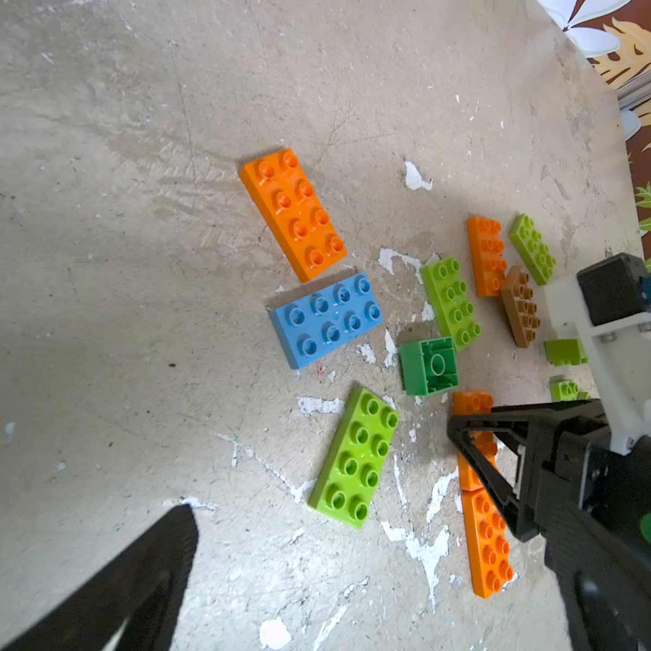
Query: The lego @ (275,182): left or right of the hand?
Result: Left
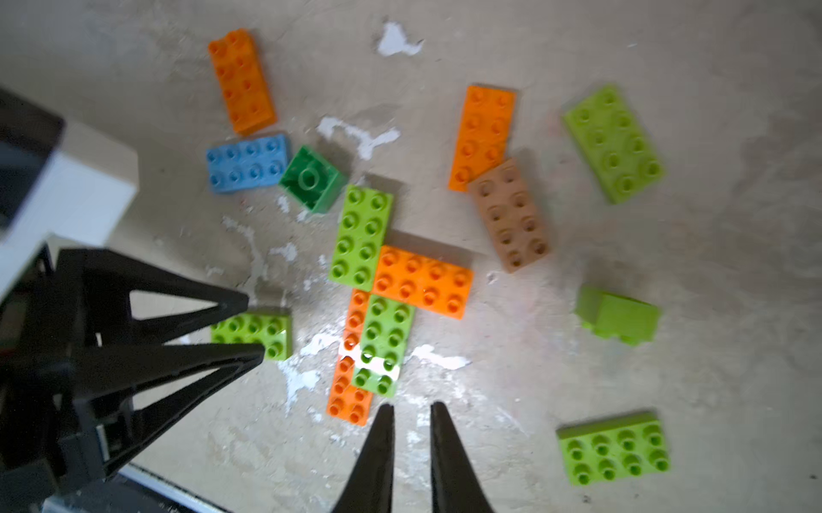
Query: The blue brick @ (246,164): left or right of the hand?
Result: Left
